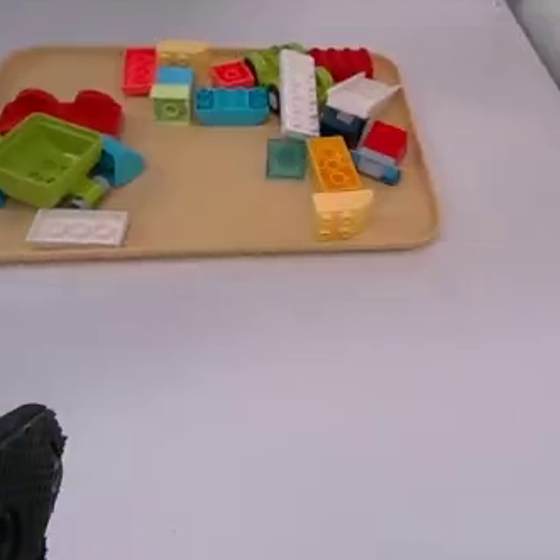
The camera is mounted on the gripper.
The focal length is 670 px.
How far apart are the fingertips and the yellow block seen at (339, 212)? Report lengths in inches. Return JSON. -> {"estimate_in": 16.2}
